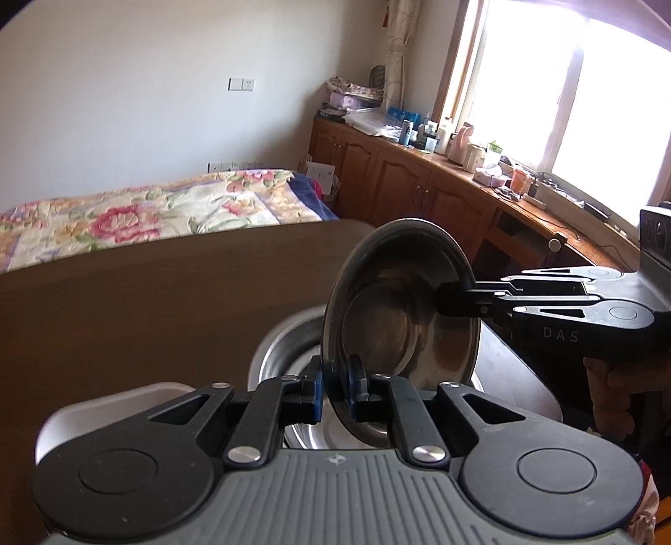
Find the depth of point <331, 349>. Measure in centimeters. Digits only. 14.1
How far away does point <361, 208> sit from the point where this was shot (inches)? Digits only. 72.4
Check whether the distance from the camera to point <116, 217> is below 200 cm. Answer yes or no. yes
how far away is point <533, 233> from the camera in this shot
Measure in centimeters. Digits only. 115.5
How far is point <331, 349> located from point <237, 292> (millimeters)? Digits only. 235
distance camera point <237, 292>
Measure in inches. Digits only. 13.6
